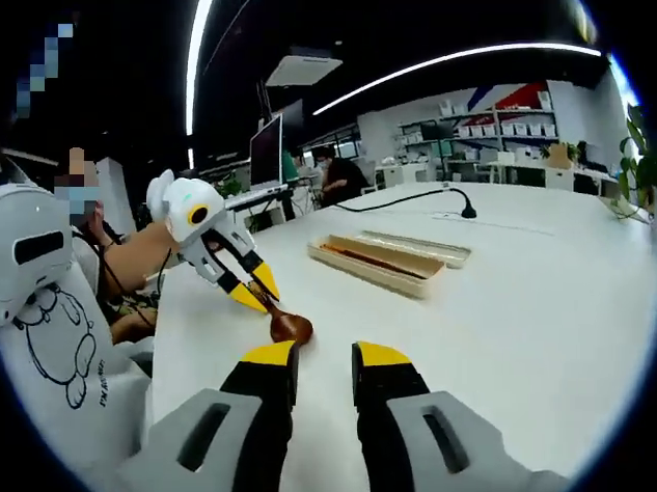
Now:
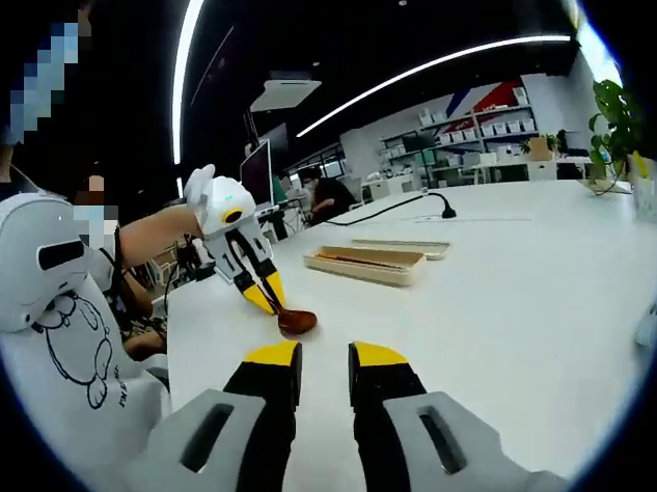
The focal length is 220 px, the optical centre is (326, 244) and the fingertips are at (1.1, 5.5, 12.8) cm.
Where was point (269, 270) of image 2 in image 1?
[256, 262]
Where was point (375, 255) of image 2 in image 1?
[388, 255]
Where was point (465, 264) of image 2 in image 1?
[485, 273]
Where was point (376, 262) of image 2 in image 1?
[389, 263]
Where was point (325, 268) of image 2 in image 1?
[331, 262]
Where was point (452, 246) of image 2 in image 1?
[472, 253]
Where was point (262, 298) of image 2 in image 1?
[251, 298]
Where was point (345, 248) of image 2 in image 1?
[354, 241]
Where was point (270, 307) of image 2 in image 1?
[262, 306]
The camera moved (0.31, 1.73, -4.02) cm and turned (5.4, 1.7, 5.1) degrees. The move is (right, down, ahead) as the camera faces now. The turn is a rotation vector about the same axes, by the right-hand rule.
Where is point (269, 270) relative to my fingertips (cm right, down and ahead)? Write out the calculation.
Match in image 1: (256, 262)
Lens distortion: small
Without the rotation = (256, 262) rotated by (-5.4, -1.7, -5.1) degrees = (251, 290)
Shift in y = 290 − 270 = 20 px
Pixels from centre = 290 − 244 = 46 px
Depth = (focal length × move down − pixels from centre × move ahead) ÷ shift = (220 × 1.73 − 46 × (-4.02)) ÷ 20 = (380.6 − (-184.92)) ÷ 20 = 565.52 ÷ 20 = 28.3 cm
Right of the camera ≈ -7.6 cm
Down from the camera ≈ 3.4 cm
Offset = (right, down, depth) − fingertips = (-7.6, 3.4, 28.3) − (1.1, 5.5, 12.8) = (-8.7, -2.1, 15.5) cm
Would the fingertips close on that exact spot? no
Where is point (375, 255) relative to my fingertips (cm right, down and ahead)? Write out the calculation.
Match in image 1: (388, 255)
Lens distortion: small
Without the rotation = (388, 255) rotated by (-5.4, -1.7, -5.1) degrees = (383, 270)
Shift in y = 270 − 255 = 15 px
Pixels from centre = 270 − 244 = 26 px
Depth = (focal length × move down − pixels from centre × move ahead) ÷ shift = (220 × 1.73 − 26 × (-4.02)) ÷ 15 = (380.6 − (-104.52)) ÷ 15 = 485.12 ÷ 15 = 32.3 cm
Right of the camera = (x − centre x) × depth ÷ focal length = (375 − 326) × 32.3 ÷ 220 = 7.2 cm
Down from the camera = (y − centre y) × depth ÷ focal length = (255 − 244) × 32.3 ÷ 220 = 1.6 cm
Offset = (right, down, depth) − fingertips = (7.2, 1.6, 32.3) − (1.1, 5.5, 12.8) = (6.1, -3.9, 19.5) cm
Would the fingertips close on that exact spot? no
